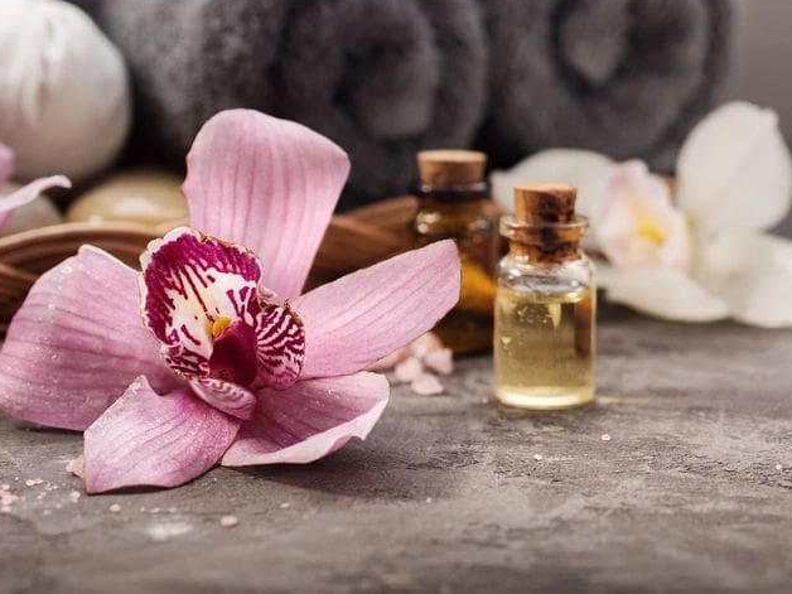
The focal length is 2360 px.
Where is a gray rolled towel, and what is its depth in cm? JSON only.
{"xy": [285, 33], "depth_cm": 68.1}
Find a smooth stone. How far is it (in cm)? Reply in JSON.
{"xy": [134, 199], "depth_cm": 68.4}
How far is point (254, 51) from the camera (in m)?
0.67
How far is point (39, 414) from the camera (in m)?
0.57
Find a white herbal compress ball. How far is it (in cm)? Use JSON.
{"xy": [20, 19], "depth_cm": 67.4}
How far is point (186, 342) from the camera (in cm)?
55.4
